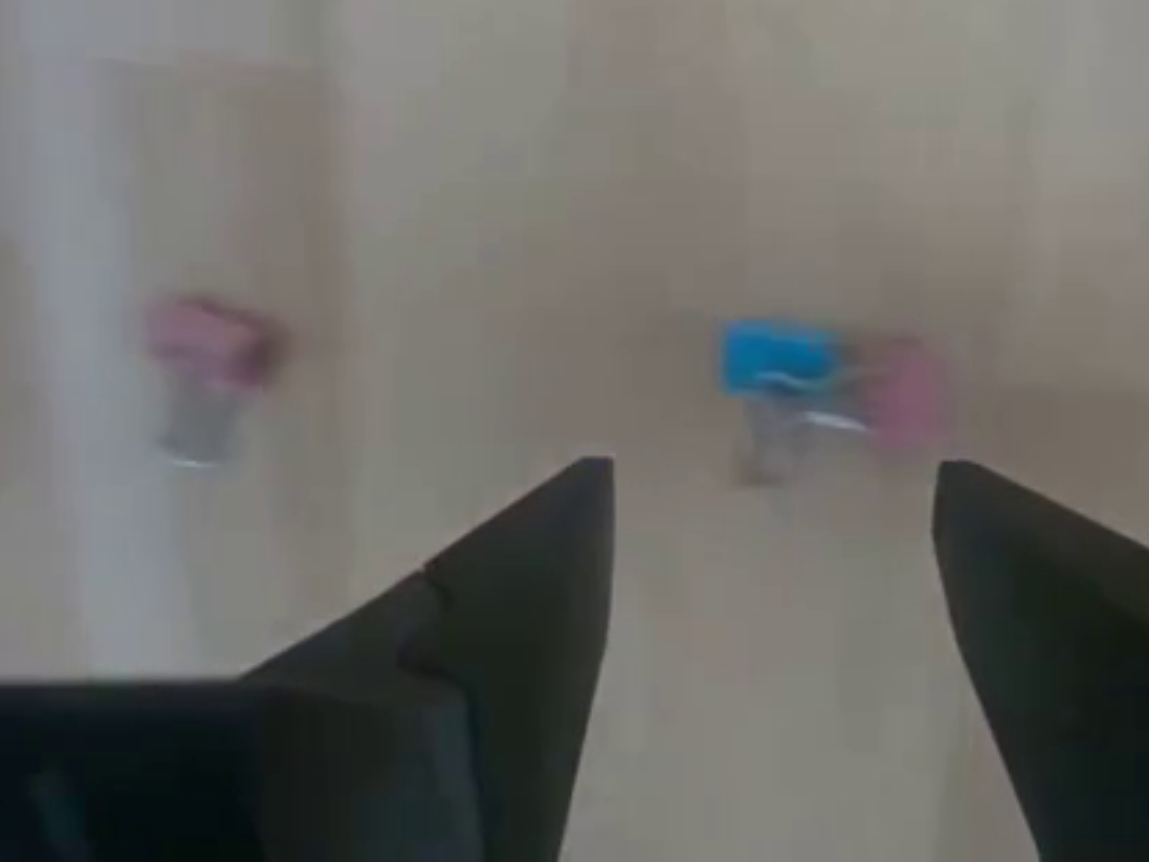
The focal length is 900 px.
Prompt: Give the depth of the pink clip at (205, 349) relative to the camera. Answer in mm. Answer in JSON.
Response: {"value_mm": 127}

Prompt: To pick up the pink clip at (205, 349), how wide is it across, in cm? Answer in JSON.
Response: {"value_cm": 1.8}

